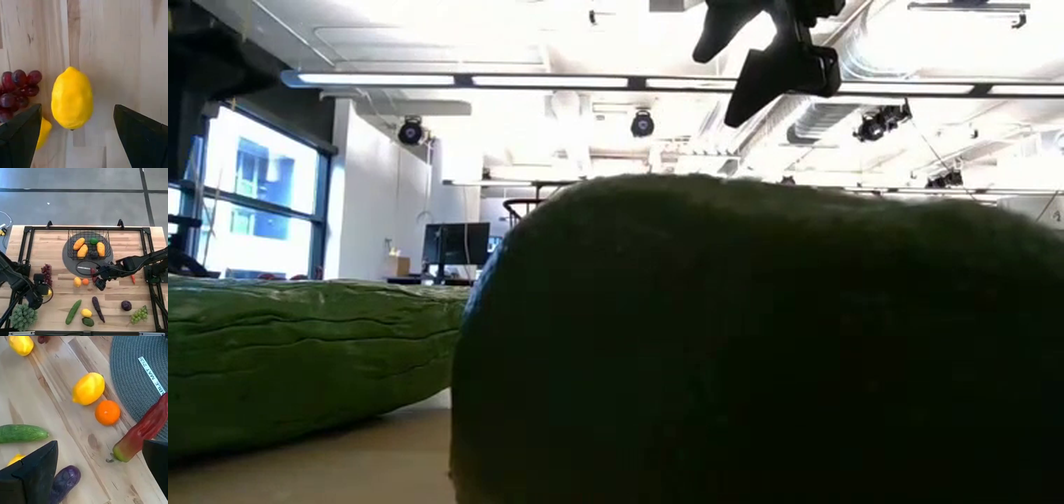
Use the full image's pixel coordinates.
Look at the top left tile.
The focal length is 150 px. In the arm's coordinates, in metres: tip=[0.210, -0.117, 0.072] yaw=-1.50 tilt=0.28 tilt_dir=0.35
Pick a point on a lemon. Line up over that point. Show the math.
Lemon: pixel (72, 103)
Where the gripper would land: (80, 101)
Error right in the picture ≈ -0.008 m
Error up in the picture ≈ -0.002 m
Picture right, in the arm's axes = (cos(yaw), sin(yaw)) = (cos(-1.50), sin(-1.50)) = (0.071, -0.997)
Picture up, in the arm's axes = (-sin(yaw), cos(yaw)) = (0.997, 0.071)
Move = error right × picture right + error up × picture up = -0.008 × (0.071, -0.997) + (-0.002) × (0.997, 0.071) = (-0.003, 0.008) m
Target = tip + move = (0.210, -0.117) + (-0.003, 0.008) = (0.207, -0.109) m
Distance to move = √((-0.003)² + 0.008²) = 0.009 m
Already lined up (within 0.02 m)? 0.009 < 0.02, so yes
